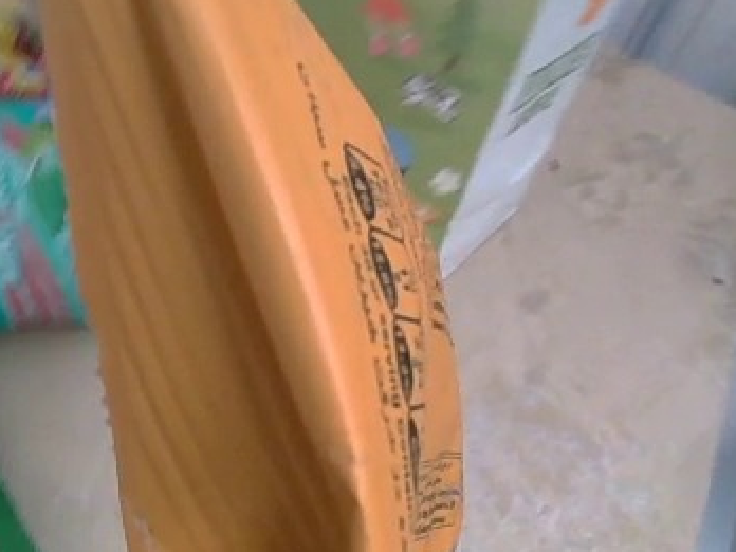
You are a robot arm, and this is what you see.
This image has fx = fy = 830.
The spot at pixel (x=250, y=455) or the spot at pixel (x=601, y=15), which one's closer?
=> The spot at pixel (x=250, y=455).
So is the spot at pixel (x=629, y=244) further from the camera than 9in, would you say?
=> Yes.
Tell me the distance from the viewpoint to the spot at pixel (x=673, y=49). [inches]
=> ~29.5in.
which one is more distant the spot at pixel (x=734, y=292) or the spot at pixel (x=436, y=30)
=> The spot at pixel (x=734, y=292).
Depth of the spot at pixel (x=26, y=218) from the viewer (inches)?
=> ~14.7in.
